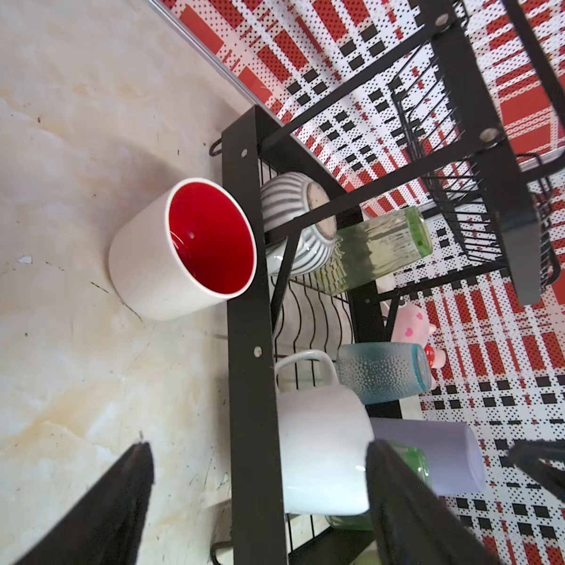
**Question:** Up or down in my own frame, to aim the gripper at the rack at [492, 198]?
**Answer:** up

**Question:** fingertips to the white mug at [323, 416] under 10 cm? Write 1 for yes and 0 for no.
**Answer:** 0

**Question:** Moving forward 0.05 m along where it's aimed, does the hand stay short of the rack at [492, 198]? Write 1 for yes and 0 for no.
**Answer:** 1

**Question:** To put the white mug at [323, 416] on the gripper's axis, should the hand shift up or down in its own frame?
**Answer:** down

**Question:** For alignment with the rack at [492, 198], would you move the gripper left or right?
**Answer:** right

